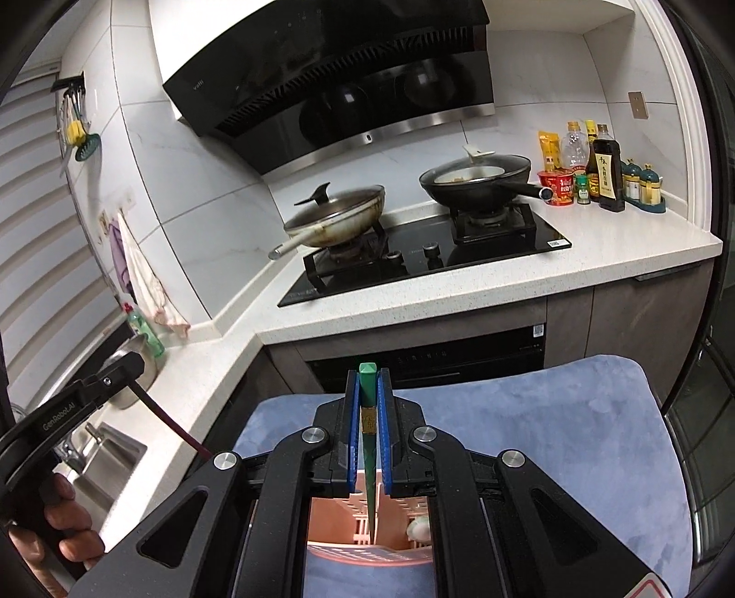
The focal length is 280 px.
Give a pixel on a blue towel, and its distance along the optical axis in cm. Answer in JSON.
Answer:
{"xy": [551, 428], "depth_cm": 28.9}

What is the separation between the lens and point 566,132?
0.713m

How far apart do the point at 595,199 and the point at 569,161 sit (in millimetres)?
184

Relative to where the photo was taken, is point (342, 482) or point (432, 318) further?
point (432, 318)

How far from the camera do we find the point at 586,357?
557 millimetres

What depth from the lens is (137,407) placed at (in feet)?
1.812

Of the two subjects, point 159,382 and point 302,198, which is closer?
point 159,382

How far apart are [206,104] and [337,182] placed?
22.81 inches

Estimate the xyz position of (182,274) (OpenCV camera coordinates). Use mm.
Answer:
(-500, -92, 638)

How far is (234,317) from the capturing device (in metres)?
0.773

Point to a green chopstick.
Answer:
(368, 453)

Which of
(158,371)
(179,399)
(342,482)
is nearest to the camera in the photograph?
(342,482)

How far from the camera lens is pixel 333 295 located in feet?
2.297

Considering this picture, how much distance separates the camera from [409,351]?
0.639 m

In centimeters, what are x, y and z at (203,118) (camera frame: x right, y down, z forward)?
(-50.2, -57.6, 60.7)

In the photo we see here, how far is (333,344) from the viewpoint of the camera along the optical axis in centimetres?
66.4

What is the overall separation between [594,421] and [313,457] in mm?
378

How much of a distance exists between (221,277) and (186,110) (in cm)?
55.7

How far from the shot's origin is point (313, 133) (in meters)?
0.816
